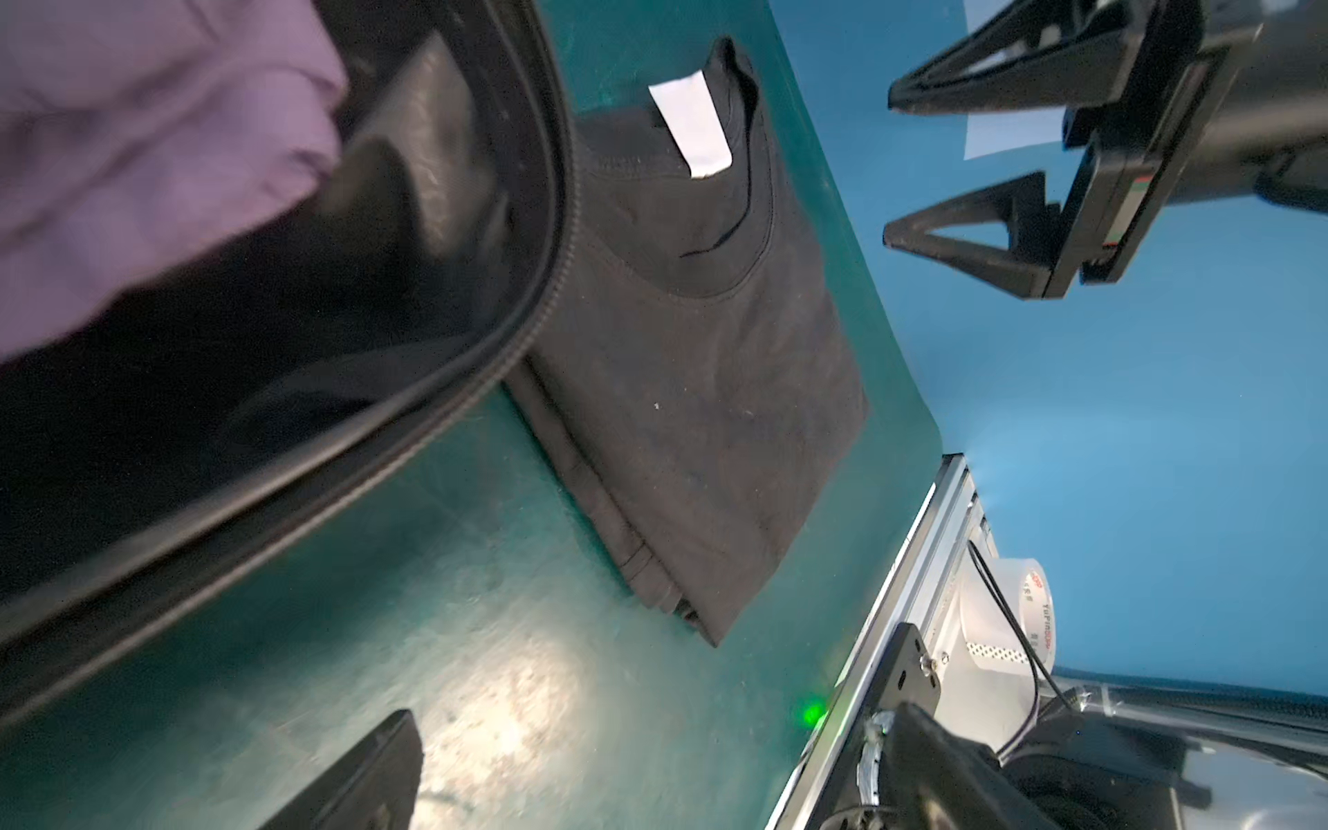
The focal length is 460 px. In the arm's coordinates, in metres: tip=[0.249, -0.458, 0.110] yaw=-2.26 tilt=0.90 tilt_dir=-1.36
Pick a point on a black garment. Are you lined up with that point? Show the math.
Black garment: at (685, 384)
Spot straight below the gripper: (486, 632)
Offset right in the picture ≈ 0.092 m
Offset up in the picture ≈ 0.103 m
Picture right, in the arm's axes = (cos(yaw), sin(yaw)) = (cos(-2.26), sin(-2.26)) = (-0.636, -0.772)
Picture up, in the arm's axes = (-sin(yaw), cos(yaw)) = (0.772, -0.636)
Move = offset right · picture right + offset up · picture up = 0.092 · (-0.636, -0.772) + 0.103 · (0.772, -0.636) = (0.021, -0.137) m
New position = tip + move = (0.249, -0.458) + (0.021, -0.137) = (0.270, -0.595) m
Length of the move = √(0.021² + (-0.137)²) = 0.139 m
Lined up (within 0.02 m)? 0.139 ≥ 0.02, so no
